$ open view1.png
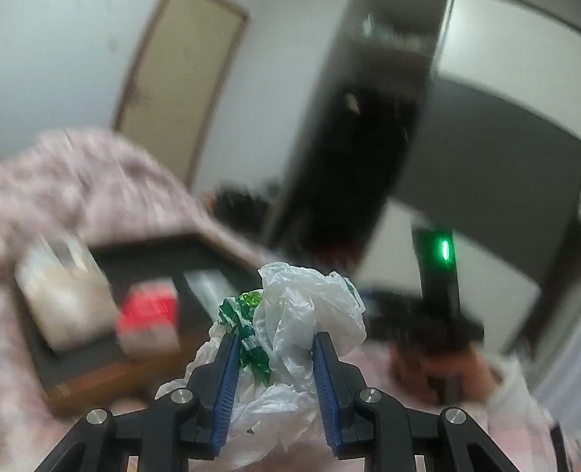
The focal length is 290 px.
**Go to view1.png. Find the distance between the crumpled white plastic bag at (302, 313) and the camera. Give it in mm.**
119

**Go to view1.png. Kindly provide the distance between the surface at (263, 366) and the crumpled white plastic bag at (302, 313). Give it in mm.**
29

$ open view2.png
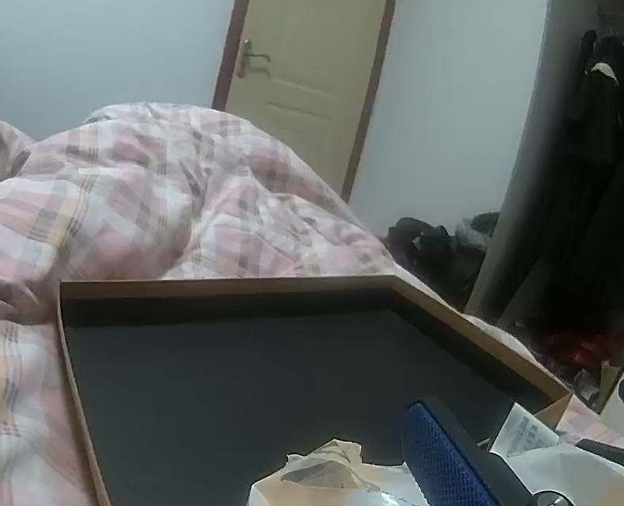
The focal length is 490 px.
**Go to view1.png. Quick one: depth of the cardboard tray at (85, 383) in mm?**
154

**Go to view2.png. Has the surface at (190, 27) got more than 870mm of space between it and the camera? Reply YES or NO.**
YES

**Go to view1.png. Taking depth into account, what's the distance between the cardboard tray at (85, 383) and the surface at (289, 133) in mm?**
2120

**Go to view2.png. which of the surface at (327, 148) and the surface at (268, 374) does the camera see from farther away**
surface at (327, 148)

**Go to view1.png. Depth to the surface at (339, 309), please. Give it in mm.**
126

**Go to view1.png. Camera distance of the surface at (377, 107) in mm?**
1278

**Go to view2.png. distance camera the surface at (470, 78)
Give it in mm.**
2136

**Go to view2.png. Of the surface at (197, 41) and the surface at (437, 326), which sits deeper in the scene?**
surface at (197, 41)

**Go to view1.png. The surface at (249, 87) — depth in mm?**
2277

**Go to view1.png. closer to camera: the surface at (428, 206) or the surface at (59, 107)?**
surface at (428, 206)

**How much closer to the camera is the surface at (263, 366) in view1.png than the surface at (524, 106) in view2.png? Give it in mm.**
1767

